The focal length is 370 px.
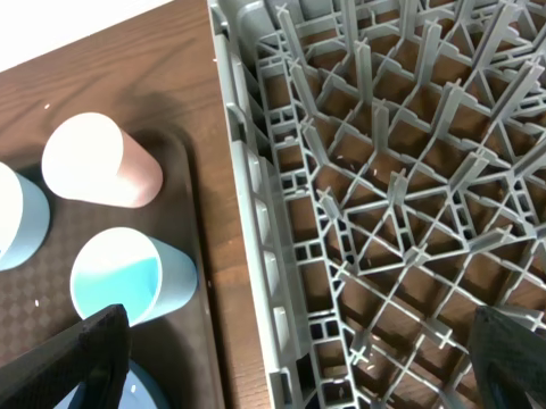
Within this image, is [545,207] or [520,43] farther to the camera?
[520,43]

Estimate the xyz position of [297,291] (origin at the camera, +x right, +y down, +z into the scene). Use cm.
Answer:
(2.1, 7.2, 30.5)

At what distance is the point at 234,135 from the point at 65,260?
0.252 meters

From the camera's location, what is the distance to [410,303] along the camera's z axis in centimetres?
29.9

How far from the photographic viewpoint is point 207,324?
34.0 cm

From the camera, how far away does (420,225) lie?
303mm

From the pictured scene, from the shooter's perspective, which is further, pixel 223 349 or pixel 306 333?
pixel 223 349

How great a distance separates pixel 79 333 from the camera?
0.081 metres

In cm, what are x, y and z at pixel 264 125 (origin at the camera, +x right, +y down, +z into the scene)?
(-0.7, -7.6, 35.9)

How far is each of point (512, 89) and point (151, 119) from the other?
1.148 ft

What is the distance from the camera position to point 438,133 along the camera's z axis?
305 millimetres

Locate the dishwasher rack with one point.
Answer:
[457,170]

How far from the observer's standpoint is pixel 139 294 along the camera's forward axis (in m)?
0.341

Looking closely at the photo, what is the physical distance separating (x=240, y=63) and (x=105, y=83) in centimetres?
20.8

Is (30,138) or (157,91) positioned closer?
(157,91)

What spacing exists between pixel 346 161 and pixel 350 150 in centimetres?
1.2

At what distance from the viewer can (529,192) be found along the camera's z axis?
0.285m

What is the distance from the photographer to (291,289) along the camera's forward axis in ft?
0.969
